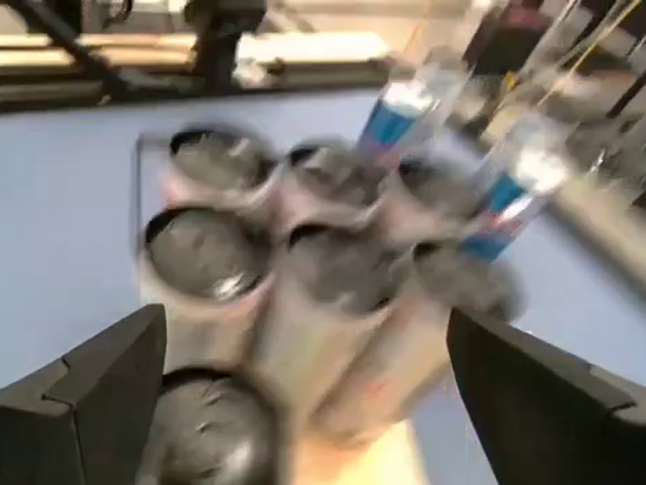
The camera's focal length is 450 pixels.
(1) Tell me the sideways offset of the can seen at <204, 250> relative to the end effector. (Unit: cm) Leave out the unit. Positive means right.
Solution: -3.9
(2) Quick check: fingertips to the can seen at <204, 250>, along the approach axis, how far, in cm? Leave out the unit.
Solution: 7.2
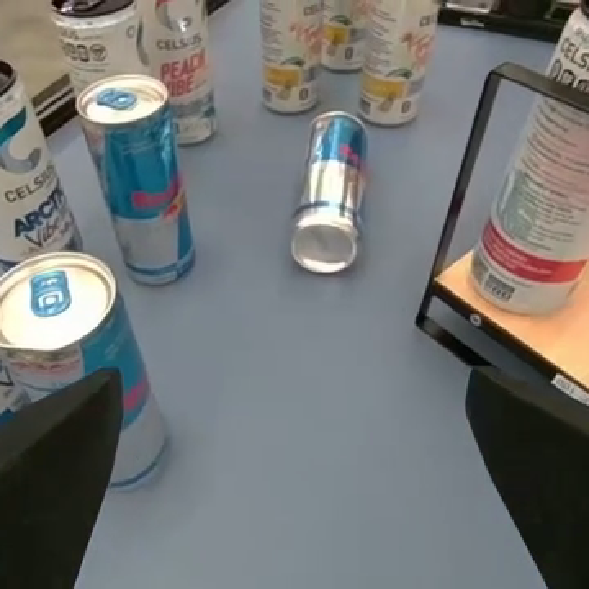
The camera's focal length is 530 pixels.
(3) Quick check: fingertips to the pale can seen at <283, 98>, along the approach axis, how far, in cm? Leave out the unit.
Solution: 43.4
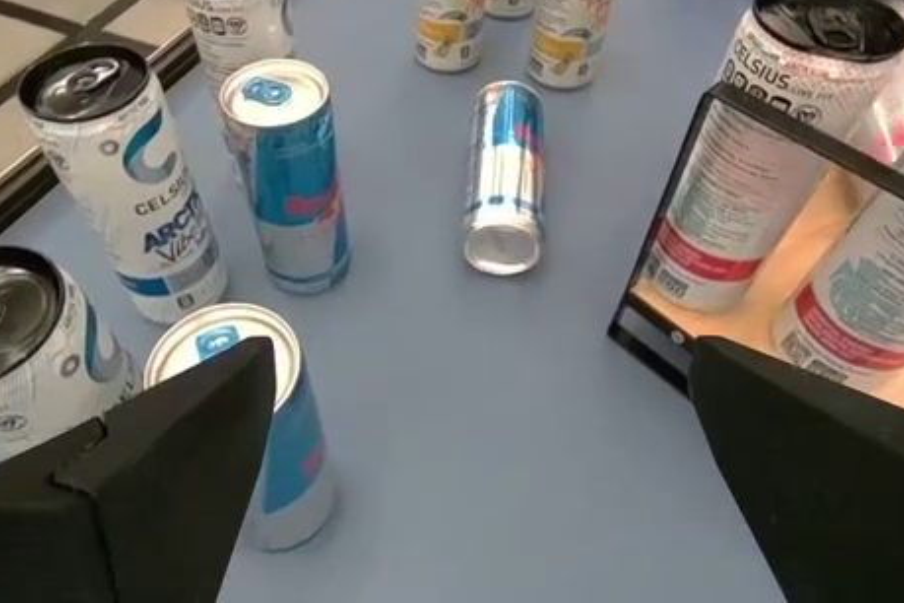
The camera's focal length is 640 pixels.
(4) Quick check: fingertips to the blue can seen at <276, 93>, along the approach axis, how far, in cm? Leave out the unit.
Solution: 21.2
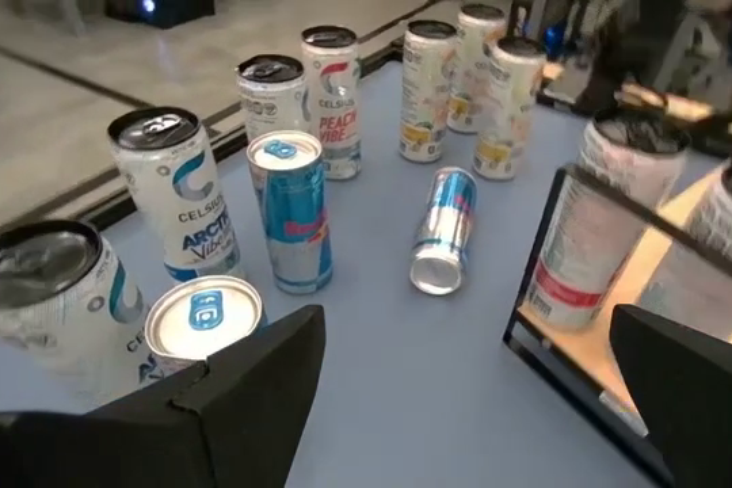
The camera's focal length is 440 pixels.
(5) Quick check: fingertips to the newest can seen at <67, 302>, along the approach axis, how far, in cm? Leave out the unit.
Solution: 6.7
